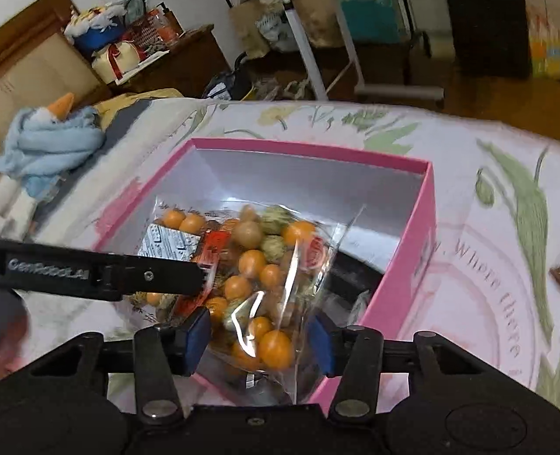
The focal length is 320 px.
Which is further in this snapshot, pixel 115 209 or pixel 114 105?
pixel 114 105

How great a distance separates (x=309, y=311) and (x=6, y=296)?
0.159m

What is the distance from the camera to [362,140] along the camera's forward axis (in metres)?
0.439

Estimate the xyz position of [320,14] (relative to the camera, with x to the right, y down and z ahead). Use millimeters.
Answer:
(199, -946, 1224)

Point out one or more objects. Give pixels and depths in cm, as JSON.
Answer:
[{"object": "blue cloth", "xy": [49, 143], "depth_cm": 74.9}, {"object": "dark packet", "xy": [351, 274], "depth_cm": 29.6}, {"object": "open pink box", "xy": [408, 270], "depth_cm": 21.5}, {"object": "floral bedspread", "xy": [500, 287], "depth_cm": 24.0}]

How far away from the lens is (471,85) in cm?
113.8

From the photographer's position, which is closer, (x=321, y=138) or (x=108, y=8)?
(x=321, y=138)

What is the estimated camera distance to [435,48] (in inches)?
52.92

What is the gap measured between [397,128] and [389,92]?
3.024 ft

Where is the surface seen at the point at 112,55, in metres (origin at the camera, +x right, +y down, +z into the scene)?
(-0.642, -0.691, 1.035)

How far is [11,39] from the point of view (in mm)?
793

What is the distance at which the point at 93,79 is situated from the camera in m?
1.050

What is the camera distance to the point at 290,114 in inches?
21.84

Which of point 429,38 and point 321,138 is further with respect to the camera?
point 429,38

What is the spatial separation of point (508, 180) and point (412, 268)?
0.651 feet

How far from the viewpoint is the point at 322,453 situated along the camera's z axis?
0.045 m

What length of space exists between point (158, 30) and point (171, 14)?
0.293 ft

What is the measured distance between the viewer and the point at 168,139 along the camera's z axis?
0.701 meters
